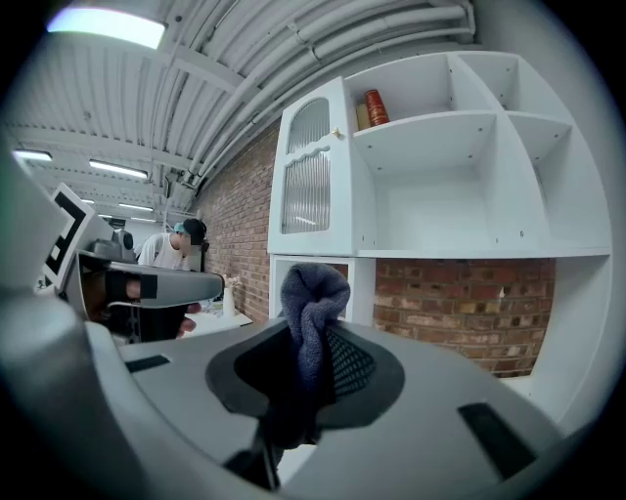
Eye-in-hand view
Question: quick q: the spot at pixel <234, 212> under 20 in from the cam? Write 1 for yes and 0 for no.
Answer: 0

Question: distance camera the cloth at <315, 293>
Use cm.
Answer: 9.9 cm, roughly.

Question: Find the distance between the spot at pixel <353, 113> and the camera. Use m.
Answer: Its depth is about 0.384 m.

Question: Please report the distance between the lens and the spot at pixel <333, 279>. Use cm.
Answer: About 10.1 cm from the camera.

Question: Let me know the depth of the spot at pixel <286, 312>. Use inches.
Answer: 3.7 in or so.

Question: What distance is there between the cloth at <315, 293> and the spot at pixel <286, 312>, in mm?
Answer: approx 24 mm

